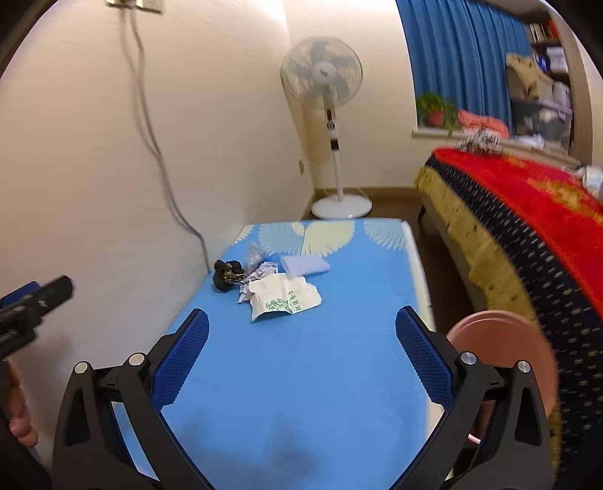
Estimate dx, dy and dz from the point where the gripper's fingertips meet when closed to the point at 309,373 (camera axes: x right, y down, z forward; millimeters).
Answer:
(11, 139, 160)

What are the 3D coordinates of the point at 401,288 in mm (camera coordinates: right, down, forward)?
(181, 73, 389)

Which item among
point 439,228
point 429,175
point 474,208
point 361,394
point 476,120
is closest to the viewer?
point 361,394

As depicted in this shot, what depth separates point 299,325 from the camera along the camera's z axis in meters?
0.370

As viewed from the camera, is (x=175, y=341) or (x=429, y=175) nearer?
(x=175, y=341)

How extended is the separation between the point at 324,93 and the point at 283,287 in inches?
44.73

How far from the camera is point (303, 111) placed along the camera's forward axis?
4.548 ft

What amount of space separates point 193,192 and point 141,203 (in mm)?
152

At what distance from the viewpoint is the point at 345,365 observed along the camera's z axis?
29.0 cm

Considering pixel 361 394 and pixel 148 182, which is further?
pixel 148 182

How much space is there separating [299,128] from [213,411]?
4.790ft

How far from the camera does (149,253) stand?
355mm

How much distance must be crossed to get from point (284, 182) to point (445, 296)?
0.882 metres

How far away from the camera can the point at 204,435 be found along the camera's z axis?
211 mm

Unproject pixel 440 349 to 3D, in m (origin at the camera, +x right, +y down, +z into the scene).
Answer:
(0.055, 0.040, 0.073)

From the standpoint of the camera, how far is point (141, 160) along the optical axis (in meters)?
0.320

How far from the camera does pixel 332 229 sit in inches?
23.79

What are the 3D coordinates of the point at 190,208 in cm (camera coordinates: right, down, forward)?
(-24.5, -8.7, 46.4)

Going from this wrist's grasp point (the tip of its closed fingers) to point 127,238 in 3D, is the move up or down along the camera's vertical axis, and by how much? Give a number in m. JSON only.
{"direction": "up", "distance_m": 0.053}

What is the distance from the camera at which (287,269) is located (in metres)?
0.457

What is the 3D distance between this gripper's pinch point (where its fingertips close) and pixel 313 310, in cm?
27.4

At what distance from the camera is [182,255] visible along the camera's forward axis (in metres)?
0.444

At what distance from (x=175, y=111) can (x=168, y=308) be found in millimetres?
414

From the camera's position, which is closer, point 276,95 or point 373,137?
point 276,95

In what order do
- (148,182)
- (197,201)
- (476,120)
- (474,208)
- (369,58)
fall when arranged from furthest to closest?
(476,120) > (369,58) > (474,208) > (197,201) > (148,182)

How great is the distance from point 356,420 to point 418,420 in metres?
0.076

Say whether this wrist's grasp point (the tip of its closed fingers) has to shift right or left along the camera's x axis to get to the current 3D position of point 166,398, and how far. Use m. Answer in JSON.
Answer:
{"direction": "left", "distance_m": 0.053}
